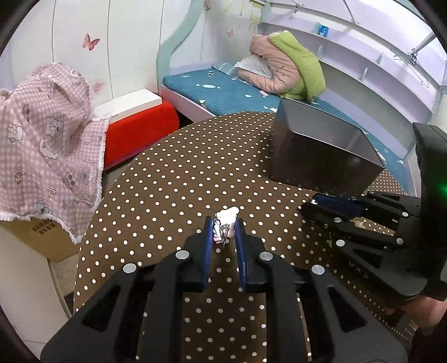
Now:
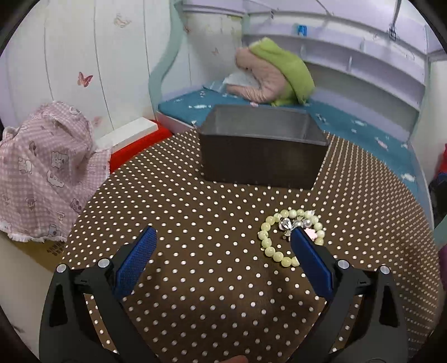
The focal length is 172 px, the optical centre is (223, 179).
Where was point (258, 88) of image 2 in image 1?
[270, 78]
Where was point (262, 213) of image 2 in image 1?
hidden
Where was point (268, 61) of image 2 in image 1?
[285, 53]
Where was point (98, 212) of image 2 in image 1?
[129, 209]
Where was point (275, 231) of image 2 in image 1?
hidden
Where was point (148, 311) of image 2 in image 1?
[234, 337]
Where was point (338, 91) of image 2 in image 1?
[347, 96]
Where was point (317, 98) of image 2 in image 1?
[324, 98]
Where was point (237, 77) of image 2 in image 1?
[250, 63]
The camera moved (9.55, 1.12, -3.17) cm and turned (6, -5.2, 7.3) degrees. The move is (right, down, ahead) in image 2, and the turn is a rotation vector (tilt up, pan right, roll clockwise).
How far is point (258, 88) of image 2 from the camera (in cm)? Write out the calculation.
In image 1: (270, 78)
Lens distortion: too large to triangulate
Depth ≈ 117.2 cm
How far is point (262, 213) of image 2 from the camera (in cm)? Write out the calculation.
In image 1: hidden, so can't triangulate
Depth ≈ 18.1 cm
